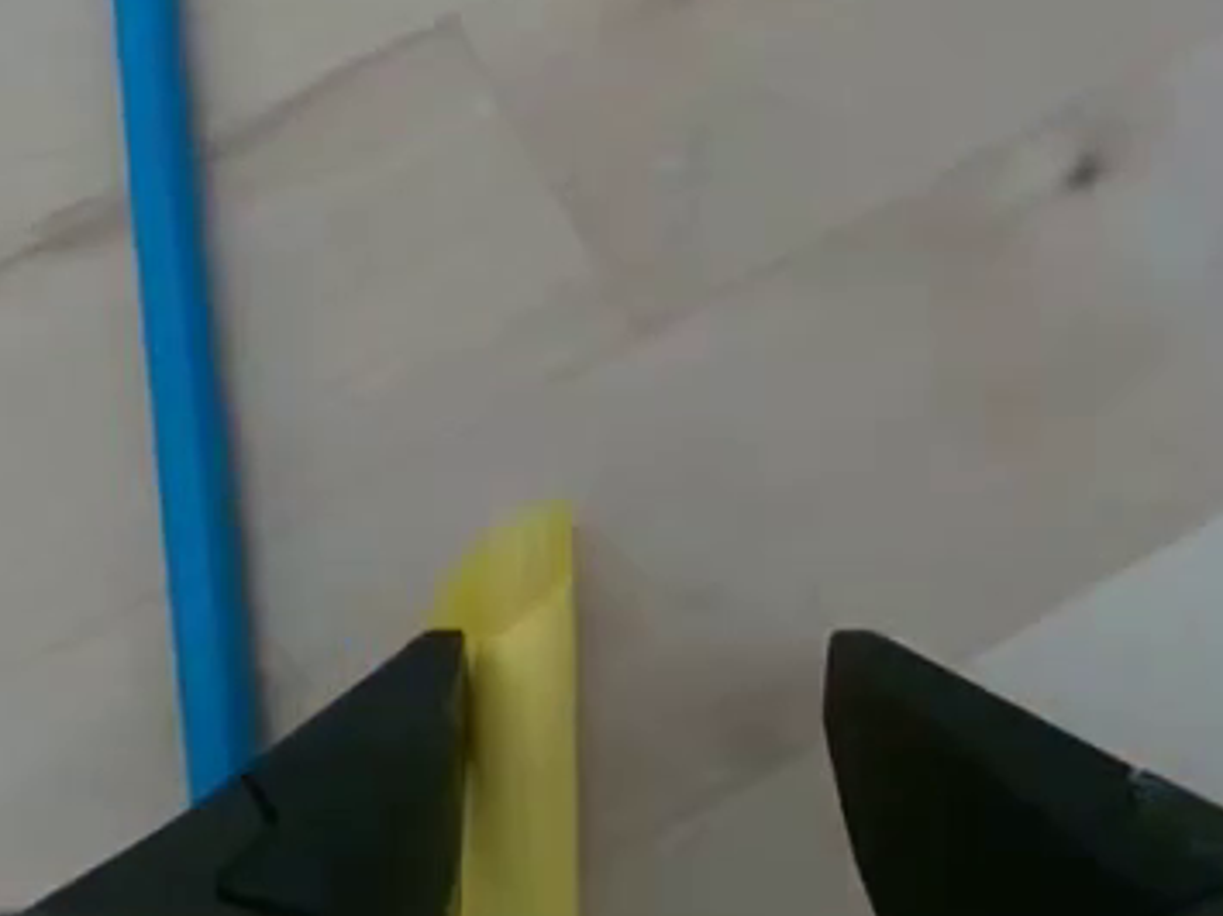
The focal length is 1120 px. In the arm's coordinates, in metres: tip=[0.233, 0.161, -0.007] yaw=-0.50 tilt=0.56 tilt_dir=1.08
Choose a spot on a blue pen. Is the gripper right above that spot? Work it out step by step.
Blue pen: pixel (177, 349)
Spot straight below the gripper: (652, 692)
Offset right in the image: about -0.050 m
Offset up in the image: about 0.035 m
Image right, in the arm's axes = (cos(yaw), sin(yaw)) = (cos(-0.50), sin(-0.50)) = (0.878, -0.479)
Image up, in the arm's axes = (-sin(yaw), cos(yaw)) = (0.479, 0.878)
Move = offset right * image right + offset up * image up = -0.050 * (0.878, -0.479) + 0.035 * (0.479, 0.878) = (-0.027, 0.055) m
New position = tip + move = (0.233, 0.161) + (-0.027, 0.055) = (0.206, 0.216) m
Length of the move = sqrt((-0.027)^2 + 0.055^2) = 0.061 m
Lined up (within 0.02 m)? 0.061 >= 0.02, so no
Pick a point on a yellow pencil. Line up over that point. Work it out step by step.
Yellow pencil: pixel (511, 800)
Spot straight below the gripper: (652, 692)
Offset right in the image: about -0.014 m
Offset up in the image: about -0.011 m
Image right, in the arm's axes = (cos(yaw), sin(yaw)) = (cos(-0.50), sin(-0.50)) = (0.878, -0.479)
Image up, in the arm's axes = (-sin(yaw), cos(yaw)) = (0.479, 0.878)
Move = offset right * image right + offset up * image up = -0.014 * (0.878, -0.479) + (-0.011) * (0.479, 0.878) = (-0.018, -0.003) m
New position = tip + move = (0.233, 0.161) + (-0.018, -0.003) = (0.215, 0.158) m
Length of the move = sqrt((-0.018)^2 + (-0.003)^2) = 0.018 m
Lined up already (within 0.02 m)? 0.018 < 0.02, so yes
